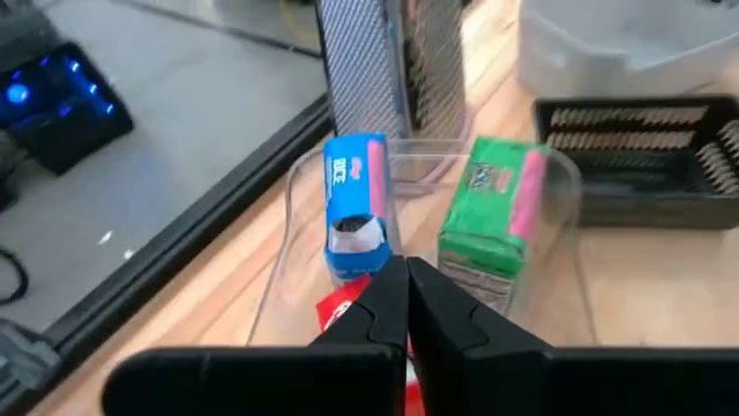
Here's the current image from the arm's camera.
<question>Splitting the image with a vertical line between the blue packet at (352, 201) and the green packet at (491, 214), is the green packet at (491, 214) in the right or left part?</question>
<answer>Right.</answer>
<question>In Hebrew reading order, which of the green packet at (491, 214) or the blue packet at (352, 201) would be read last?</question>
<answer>The blue packet.</answer>
